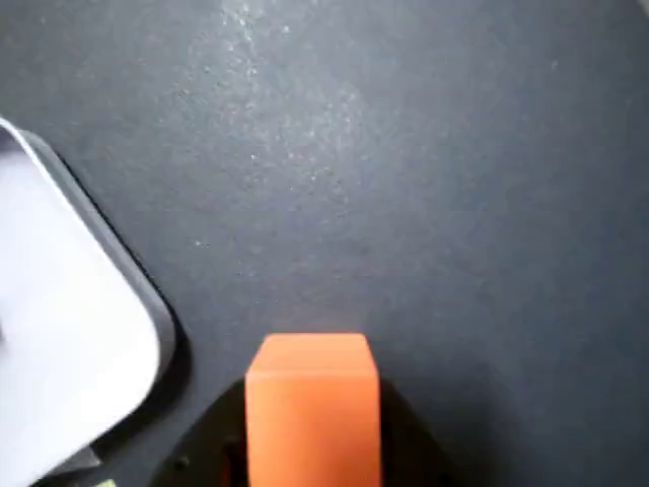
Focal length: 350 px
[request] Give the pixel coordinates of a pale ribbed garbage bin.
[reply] No pale ribbed garbage bin in this image.
[request] Point to an orange block, then give the depth in centimetres.
[reply] 313,408, 8.1 centimeters
